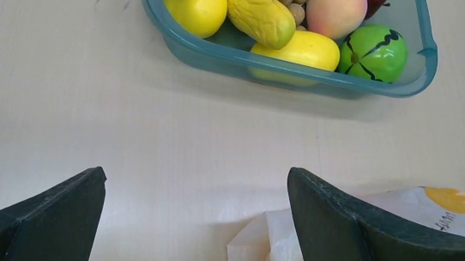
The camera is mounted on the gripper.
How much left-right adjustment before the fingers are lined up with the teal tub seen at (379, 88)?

Around 7.6 in to the right.

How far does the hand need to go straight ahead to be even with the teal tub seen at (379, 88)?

Something like 7.4 in.

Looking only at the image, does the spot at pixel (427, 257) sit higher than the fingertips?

No.

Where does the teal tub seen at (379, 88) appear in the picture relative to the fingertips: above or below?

In the picture, the teal tub seen at (379, 88) is above the fingertips.

